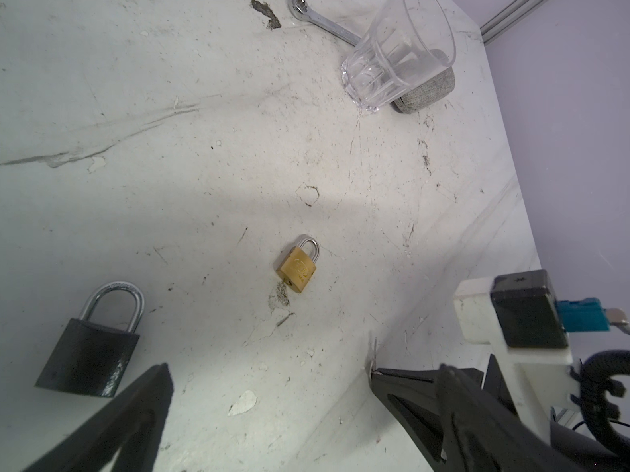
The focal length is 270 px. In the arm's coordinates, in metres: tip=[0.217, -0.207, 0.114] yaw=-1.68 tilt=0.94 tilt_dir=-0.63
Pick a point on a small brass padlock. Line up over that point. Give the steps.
Small brass padlock: at (91, 355)
Spot straight below the gripper: (217, 358)
Error right in the picture ≈ -0.064 m
Error up in the picture ≈ 0.006 m
Picture right, in the arm's axes = (cos(yaw), sin(yaw)) = (cos(-1.68), sin(-1.68)) = (-0.109, -0.994)
Picture up, in the arm's axes = (-sin(yaw), cos(yaw)) = (0.994, -0.109)
Move = error right × picture right + error up × picture up = -0.064 × (-0.109, -0.994) + 0.006 × (0.994, -0.109) = (0.013, 0.063) m
Goal = tip + move = (0.217, -0.207) + (0.013, 0.063) = (0.230, -0.144) m
Distance to move = √(0.013² + 0.063²) = 0.064 m
Lined up to begin with (within 0.02 m)? 0.064 ≥ 0.02, so no
